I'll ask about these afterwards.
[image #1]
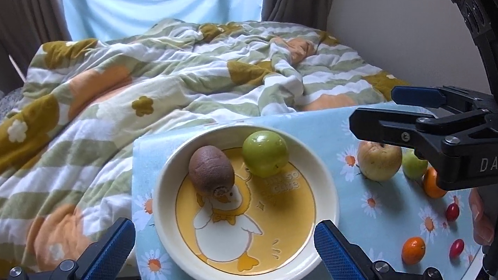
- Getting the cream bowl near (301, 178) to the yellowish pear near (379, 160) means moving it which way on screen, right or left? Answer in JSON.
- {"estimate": "right"}
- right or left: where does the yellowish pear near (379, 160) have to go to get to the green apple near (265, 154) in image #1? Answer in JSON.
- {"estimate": "left"}
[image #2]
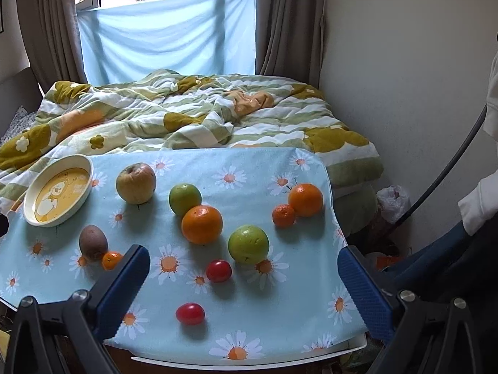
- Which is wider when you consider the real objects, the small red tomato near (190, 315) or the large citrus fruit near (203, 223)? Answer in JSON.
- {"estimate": "large citrus fruit"}
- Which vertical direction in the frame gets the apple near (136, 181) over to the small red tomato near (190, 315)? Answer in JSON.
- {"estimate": "down"}
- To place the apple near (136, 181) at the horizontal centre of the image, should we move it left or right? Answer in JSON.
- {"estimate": "right"}
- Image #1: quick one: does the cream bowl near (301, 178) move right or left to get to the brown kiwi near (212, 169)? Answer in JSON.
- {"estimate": "left"}
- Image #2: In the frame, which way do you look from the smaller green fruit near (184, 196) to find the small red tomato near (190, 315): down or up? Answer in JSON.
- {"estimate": "down"}
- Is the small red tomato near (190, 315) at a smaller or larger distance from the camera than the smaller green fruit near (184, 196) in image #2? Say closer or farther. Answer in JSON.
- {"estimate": "closer"}
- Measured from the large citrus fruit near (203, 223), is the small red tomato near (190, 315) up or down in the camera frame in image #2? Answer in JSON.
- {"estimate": "down"}
